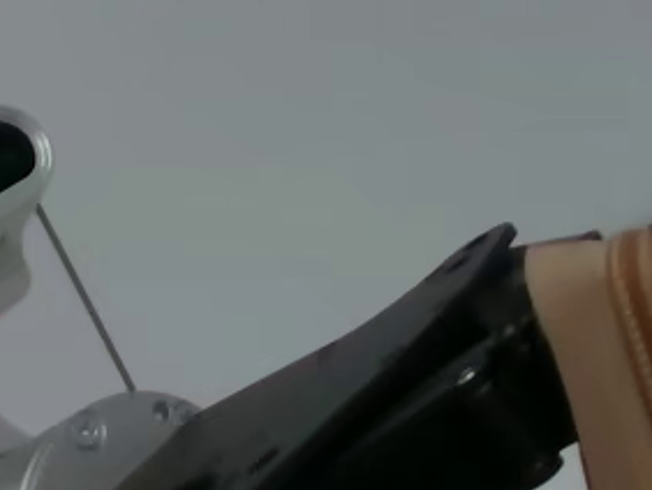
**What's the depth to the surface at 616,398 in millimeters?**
192 mm.

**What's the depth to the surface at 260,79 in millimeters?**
731 mm.

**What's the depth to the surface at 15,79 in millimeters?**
698 mm.

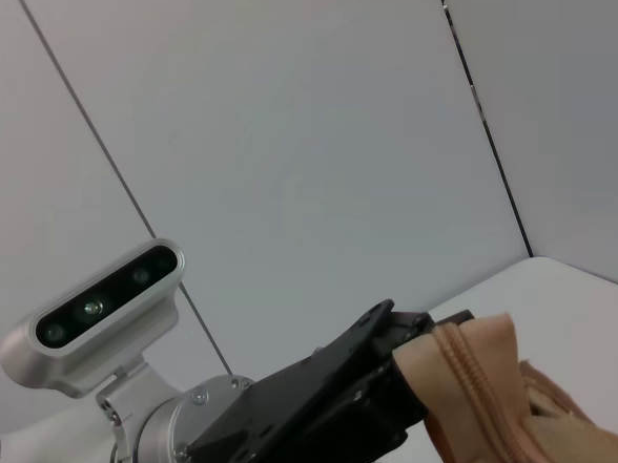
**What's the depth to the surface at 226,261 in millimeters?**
731 mm.

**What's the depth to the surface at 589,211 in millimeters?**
688 mm.

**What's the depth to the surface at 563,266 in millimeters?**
762 mm.

